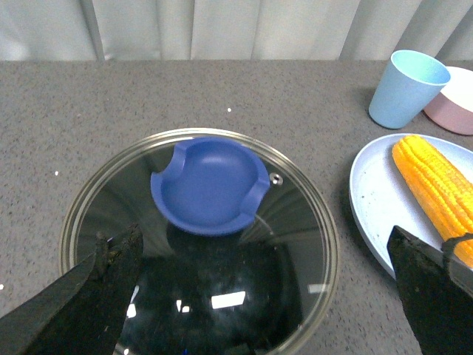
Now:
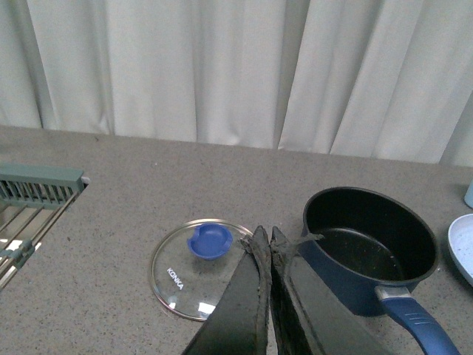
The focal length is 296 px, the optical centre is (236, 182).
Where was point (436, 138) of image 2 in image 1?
[335, 22]
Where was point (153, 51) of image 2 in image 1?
out of view
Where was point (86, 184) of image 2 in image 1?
out of view
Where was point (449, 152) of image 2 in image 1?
[352, 42]
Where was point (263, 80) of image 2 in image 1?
out of view
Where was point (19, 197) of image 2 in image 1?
out of view
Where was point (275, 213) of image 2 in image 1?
[80, 187]
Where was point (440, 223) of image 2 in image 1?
[340, 155]
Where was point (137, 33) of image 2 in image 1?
out of view
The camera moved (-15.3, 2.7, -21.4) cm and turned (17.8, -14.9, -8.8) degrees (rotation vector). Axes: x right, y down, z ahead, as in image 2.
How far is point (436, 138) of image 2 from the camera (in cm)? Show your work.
In image 1: (335, 22)
Lens distortion: small
With the camera's turn undone = (335, 22) rotated by (-17.8, 14.9, 8.8) degrees = (432, 136)
Disparity in x = 432 - 436 = -4 px, too small to triangulate
Depth ≈ 68.0 cm
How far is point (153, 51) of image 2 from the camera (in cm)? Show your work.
In image 1: out of view, so can't triangulate
Depth ≈ 59.9 cm
